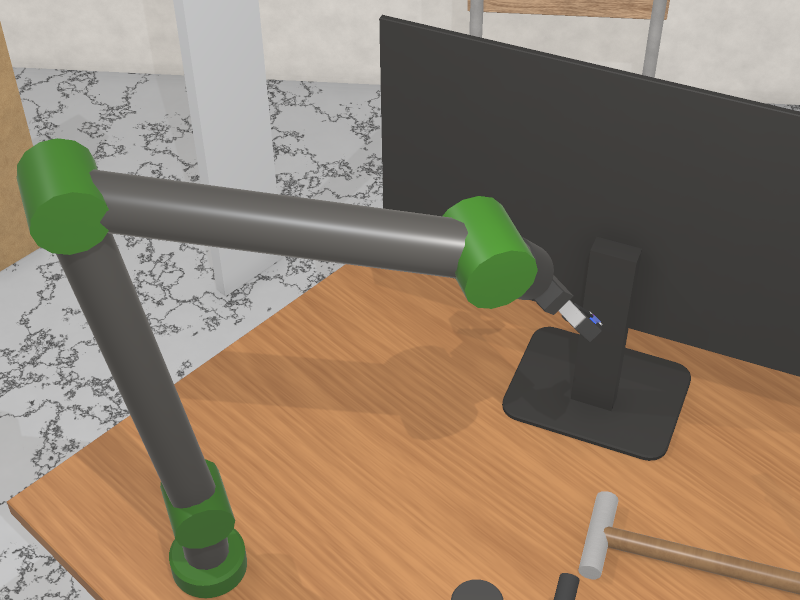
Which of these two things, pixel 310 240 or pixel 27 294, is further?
pixel 27 294

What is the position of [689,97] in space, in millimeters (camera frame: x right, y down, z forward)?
(300, -210, 1394)

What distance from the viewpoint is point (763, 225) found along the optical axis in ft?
4.83

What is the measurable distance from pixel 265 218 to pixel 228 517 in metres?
0.47

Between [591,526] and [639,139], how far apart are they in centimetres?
46.9

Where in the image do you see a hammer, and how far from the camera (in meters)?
[670, 552], 1.576 meters

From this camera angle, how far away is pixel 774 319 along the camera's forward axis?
155.9cm

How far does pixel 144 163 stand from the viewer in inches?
139.59

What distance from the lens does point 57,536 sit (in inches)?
63.97

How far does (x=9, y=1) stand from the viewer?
367.9 centimetres

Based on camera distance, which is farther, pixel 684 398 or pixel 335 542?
pixel 684 398

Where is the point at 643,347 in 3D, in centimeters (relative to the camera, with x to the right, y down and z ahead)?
(33.1, 6.5, 183.0)

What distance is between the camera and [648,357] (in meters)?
1.80

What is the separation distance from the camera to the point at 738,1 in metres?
3.48

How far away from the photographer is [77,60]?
3805mm

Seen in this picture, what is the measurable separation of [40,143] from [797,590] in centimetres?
98.3

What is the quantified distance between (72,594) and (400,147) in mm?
1443

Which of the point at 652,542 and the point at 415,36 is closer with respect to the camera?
the point at 415,36
